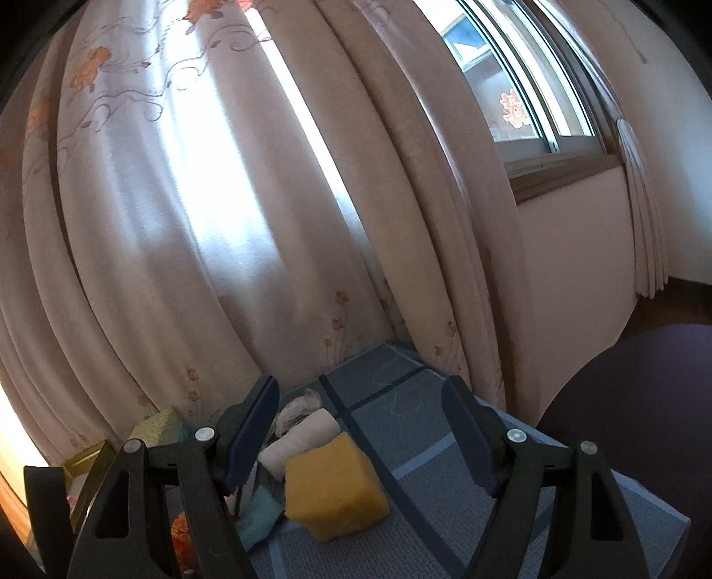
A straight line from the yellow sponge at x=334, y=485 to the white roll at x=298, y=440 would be 3.4 inches long.
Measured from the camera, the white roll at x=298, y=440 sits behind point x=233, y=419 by 5.8 inches.
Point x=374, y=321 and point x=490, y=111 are 28.3 inches apart.
